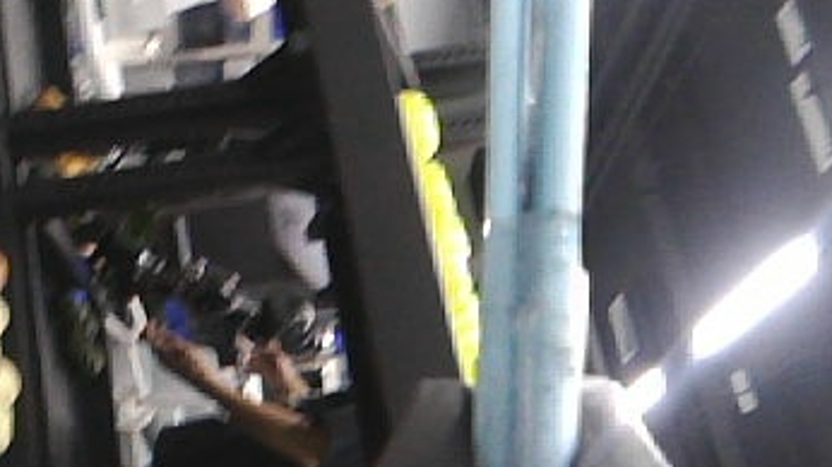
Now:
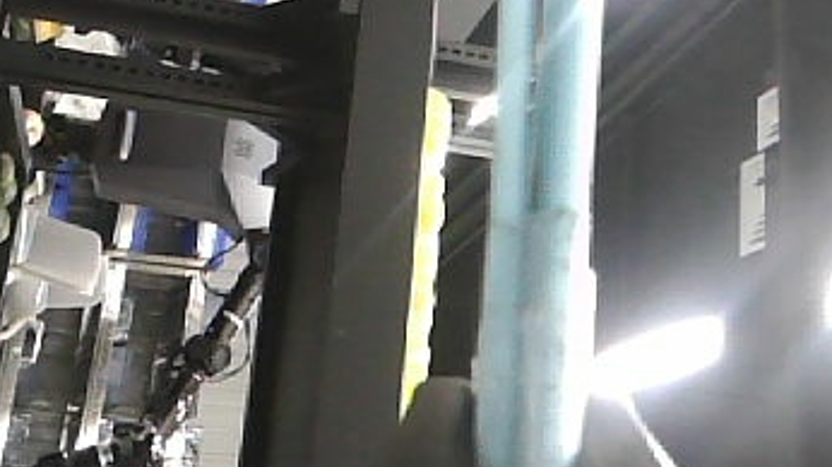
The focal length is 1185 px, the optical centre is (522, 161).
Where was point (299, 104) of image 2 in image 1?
[300, 155]
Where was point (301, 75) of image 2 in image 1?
[296, 127]
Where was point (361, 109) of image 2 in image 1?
[343, 131]
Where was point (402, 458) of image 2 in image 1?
on the gripper
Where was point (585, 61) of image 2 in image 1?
moved
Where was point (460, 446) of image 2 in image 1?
on the gripper
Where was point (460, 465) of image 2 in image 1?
on the gripper
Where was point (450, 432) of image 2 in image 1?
on the gripper
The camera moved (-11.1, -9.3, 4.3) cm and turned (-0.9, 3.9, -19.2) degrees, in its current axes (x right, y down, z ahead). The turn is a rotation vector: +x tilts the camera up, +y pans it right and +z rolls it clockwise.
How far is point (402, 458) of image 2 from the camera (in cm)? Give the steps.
Match in image 1: it moves with the camera, so can't triangulate
Depth ≈ 9.7 cm
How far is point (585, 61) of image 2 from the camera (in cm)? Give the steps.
Match in image 1: it moved, so can't triangulate
Depth ≈ 11.0 cm
